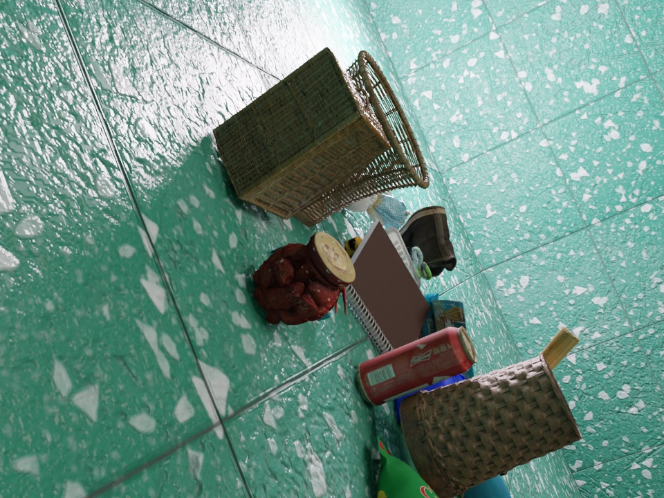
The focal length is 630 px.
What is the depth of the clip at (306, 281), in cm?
85.7
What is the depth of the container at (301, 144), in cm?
81.5
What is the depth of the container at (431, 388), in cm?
102.2
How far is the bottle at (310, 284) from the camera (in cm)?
74.1
